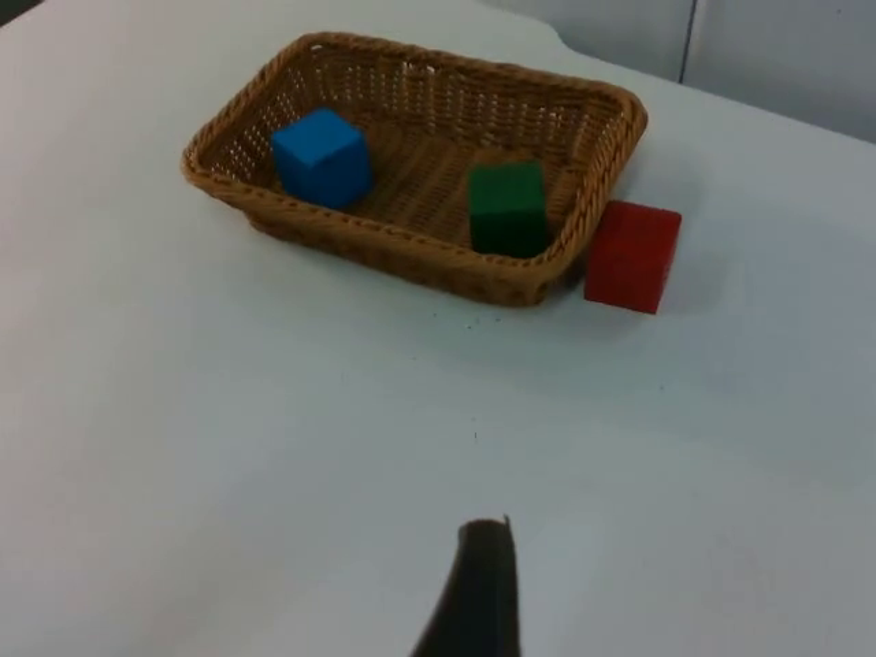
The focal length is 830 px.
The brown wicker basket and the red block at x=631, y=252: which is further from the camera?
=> The more distant is the brown wicker basket.
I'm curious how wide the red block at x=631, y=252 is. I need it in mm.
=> Something like 49 millimeters.
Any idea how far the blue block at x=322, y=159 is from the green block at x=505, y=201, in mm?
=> Somewhere around 137 millimeters.
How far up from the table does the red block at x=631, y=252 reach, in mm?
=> Its top is 50 millimeters up.
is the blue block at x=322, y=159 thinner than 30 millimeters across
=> Nope
